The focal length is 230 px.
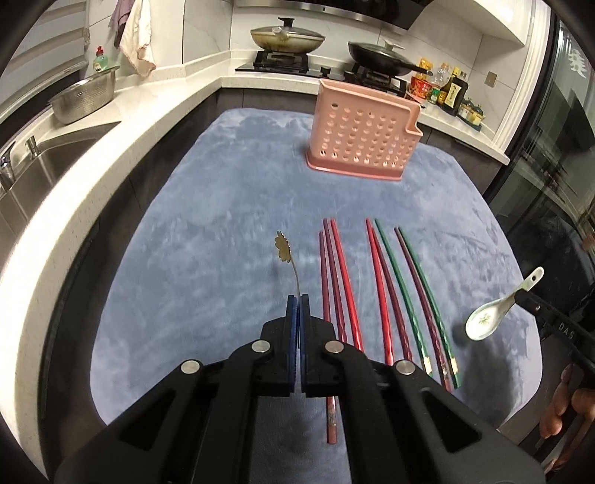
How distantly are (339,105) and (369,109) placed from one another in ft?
0.15

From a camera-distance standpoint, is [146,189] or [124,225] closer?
[124,225]

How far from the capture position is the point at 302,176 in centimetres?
35.7

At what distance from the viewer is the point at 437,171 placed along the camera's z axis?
46.7 cm

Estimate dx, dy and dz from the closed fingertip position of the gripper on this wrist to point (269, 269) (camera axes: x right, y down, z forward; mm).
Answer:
(-31, -4, 117)

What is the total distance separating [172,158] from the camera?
1.459 ft

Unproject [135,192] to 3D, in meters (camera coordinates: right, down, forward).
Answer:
(-0.293, -0.088, 0.328)

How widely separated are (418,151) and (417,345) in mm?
504

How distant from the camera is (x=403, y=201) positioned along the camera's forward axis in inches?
14.26

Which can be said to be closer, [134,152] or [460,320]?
[460,320]

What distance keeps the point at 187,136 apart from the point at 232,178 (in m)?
0.30

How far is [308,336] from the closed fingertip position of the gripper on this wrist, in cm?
4.3

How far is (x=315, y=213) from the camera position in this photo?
31.0cm

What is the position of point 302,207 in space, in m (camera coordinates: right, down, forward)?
(0.007, -0.047, 0.314)

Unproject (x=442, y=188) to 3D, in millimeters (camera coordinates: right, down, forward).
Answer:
(315, -115, 419)

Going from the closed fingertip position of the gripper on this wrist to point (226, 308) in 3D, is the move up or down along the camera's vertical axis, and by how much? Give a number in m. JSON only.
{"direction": "down", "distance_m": 0.032}

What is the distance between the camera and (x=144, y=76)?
1.662 ft

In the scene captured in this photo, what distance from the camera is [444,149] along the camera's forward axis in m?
0.77

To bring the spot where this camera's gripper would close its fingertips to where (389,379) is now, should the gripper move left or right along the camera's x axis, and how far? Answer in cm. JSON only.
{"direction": "right", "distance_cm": 3.2}

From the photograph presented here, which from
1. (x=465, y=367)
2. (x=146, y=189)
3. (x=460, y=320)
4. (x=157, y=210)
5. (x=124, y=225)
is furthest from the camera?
(x=146, y=189)

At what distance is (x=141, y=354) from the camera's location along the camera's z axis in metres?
0.17

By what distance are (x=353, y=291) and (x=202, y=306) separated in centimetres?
16.2

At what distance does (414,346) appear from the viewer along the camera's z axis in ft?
0.69

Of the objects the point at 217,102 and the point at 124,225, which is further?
the point at 217,102

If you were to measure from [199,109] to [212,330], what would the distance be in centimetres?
57.9

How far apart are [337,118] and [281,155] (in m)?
0.13

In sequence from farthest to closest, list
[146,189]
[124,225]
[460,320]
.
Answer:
[146,189]
[124,225]
[460,320]
